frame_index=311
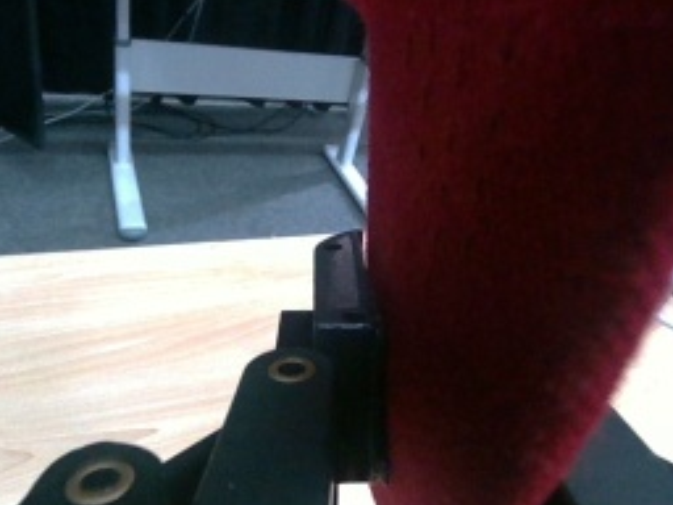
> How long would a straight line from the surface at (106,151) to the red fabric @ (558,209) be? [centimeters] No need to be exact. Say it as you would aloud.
One hundred eighty-eight centimetres
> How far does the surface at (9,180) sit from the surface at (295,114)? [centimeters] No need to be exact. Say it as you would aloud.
One hundred thirteen centimetres
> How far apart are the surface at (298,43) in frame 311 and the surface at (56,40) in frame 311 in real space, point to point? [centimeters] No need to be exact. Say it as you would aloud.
Seventy-seven centimetres
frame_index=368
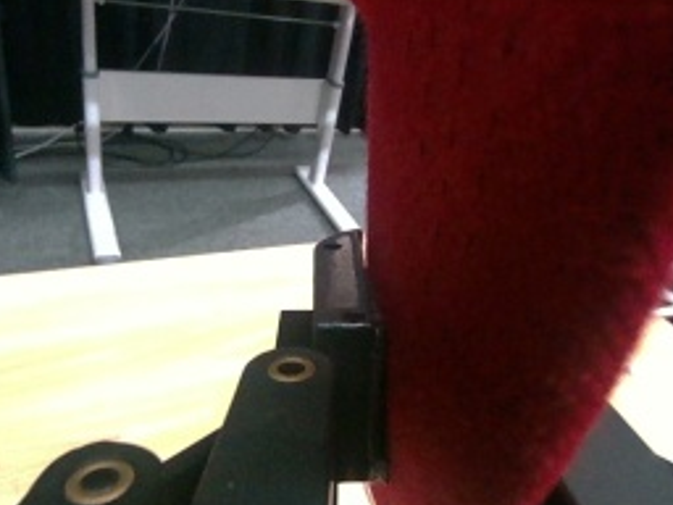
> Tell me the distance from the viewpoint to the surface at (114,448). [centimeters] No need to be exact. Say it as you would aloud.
Six centimetres
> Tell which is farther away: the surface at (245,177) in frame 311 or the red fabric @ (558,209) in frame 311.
The surface at (245,177) in frame 311
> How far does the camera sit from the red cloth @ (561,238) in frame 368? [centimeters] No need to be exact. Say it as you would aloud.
Five centimetres
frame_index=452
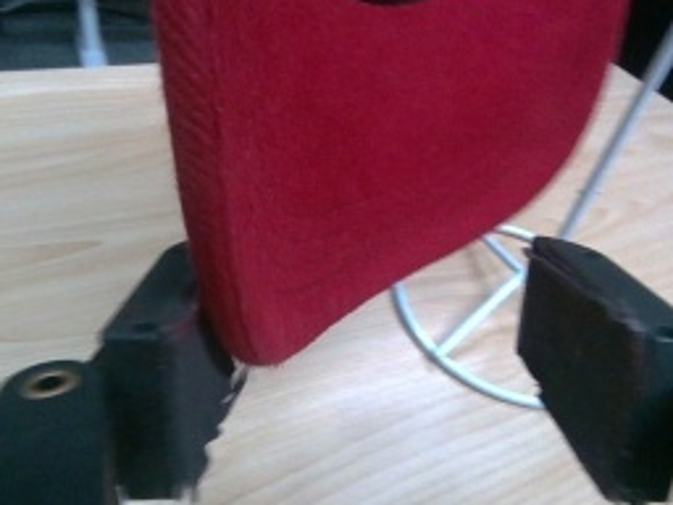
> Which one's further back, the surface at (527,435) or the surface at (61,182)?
The surface at (61,182)
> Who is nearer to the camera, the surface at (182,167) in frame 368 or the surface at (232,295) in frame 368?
The surface at (232,295) in frame 368
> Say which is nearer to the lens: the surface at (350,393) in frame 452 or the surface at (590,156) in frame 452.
The surface at (350,393) in frame 452
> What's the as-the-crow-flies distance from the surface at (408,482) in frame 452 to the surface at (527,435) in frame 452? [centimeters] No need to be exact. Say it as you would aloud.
Seven centimetres
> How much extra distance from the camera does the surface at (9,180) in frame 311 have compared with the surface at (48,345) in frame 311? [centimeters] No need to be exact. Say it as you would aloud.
One hundred thirteen centimetres
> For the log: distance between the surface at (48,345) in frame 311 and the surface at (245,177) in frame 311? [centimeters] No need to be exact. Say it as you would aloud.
One hundred forty-six centimetres
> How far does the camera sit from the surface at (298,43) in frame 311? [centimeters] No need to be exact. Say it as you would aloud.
One hundred eighty-eight centimetres
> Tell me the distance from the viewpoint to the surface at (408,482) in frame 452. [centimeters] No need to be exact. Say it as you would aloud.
Twenty-four centimetres
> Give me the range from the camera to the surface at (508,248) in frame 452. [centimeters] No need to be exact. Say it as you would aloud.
Thirty-seven centimetres
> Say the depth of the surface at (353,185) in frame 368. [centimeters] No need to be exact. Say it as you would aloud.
Two hundred eleven centimetres
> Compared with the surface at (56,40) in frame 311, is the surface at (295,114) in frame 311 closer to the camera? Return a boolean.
False
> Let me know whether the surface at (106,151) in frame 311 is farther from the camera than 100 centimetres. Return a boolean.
True
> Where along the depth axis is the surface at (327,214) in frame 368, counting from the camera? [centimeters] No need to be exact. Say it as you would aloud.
One hundred eighty-eight centimetres
